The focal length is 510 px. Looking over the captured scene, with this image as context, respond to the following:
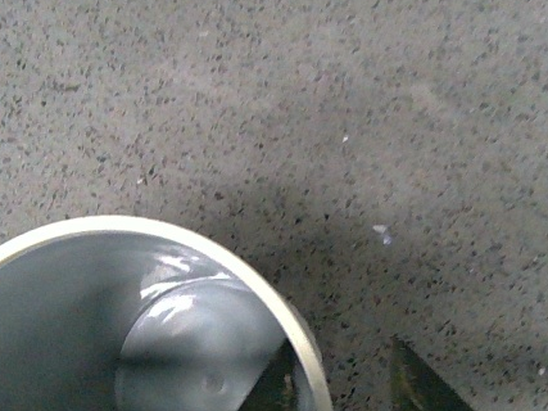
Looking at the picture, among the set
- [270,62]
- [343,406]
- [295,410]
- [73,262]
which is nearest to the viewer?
[295,410]

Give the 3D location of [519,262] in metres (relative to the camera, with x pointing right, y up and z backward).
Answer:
(0.086, -0.020, -0.174)

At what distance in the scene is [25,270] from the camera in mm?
97

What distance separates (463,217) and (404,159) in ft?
0.10

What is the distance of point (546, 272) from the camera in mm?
173

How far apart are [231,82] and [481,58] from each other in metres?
0.10

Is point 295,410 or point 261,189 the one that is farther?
point 261,189

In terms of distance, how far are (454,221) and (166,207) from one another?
0.10 m

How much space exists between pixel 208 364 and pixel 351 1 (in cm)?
14.7

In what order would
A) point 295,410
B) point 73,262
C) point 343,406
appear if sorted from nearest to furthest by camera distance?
point 295,410 → point 73,262 → point 343,406

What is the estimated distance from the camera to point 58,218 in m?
0.19

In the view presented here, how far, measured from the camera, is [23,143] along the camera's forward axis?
0.20 meters

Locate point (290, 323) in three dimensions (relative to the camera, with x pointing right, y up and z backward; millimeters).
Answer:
(3, -20, -85)

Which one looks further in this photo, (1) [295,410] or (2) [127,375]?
(2) [127,375]

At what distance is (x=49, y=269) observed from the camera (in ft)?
0.34

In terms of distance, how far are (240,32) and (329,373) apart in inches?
5.23

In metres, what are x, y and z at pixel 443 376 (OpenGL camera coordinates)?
(0.057, -0.058, -0.168)

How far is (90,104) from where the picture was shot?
203mm

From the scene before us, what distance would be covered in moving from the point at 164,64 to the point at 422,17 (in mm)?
101

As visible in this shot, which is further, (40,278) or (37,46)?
(37,46)

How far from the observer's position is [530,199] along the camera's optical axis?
0.587 ft

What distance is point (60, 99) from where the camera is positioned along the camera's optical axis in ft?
0.67

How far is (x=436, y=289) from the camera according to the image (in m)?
0.17
